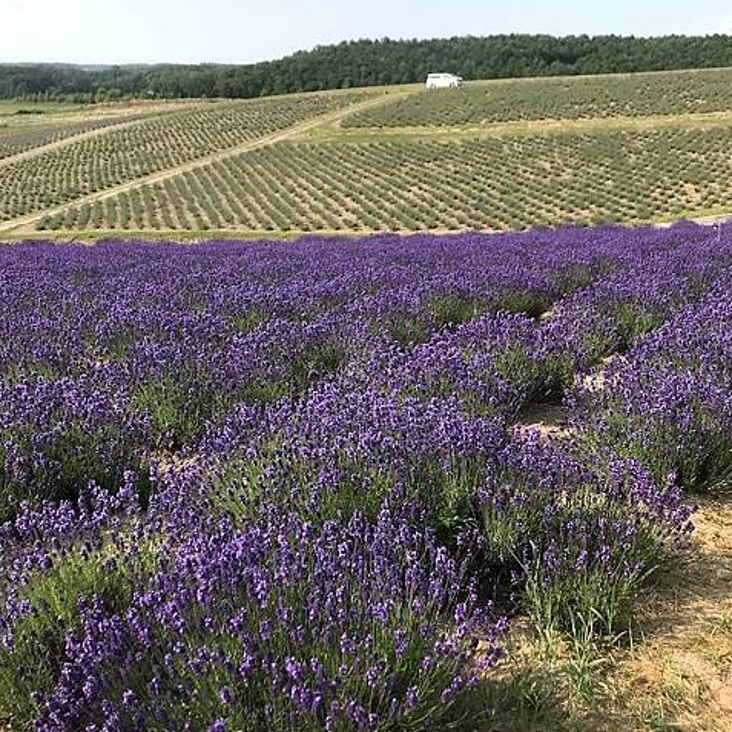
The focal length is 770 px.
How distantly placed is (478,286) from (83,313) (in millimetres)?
4063

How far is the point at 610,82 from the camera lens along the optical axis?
71.0m

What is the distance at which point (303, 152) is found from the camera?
53489mm

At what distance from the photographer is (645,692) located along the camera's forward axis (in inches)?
103

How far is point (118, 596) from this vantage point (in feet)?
9.25

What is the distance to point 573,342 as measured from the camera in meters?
5.85

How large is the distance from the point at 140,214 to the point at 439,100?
4210 cm

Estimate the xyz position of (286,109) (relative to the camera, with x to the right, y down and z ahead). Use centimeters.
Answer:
(-802, -2575, 7683)

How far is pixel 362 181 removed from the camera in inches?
1654

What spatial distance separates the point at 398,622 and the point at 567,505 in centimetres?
118

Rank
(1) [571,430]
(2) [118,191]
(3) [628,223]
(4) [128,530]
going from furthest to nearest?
(2) [118,191] > (3) [628,223] > (1) [571,430] > (4) [128,530]

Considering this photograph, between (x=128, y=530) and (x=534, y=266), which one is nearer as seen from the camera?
(x=128, y=530)

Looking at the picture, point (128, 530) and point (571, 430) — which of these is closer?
point (128, 530)

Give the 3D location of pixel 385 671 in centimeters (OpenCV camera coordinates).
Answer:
(5, 82, 210)

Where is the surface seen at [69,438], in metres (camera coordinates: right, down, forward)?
(-1.57, 0.38, 4.09)

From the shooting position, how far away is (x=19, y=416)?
411cm

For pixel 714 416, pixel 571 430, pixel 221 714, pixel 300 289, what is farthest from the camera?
pixel 300 289

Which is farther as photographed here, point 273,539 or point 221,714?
point 273,539

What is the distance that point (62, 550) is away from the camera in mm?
2841

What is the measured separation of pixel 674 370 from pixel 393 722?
327cm

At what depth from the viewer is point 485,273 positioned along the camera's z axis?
352 inches

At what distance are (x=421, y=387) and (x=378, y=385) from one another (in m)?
0.26

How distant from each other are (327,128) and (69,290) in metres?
58.3
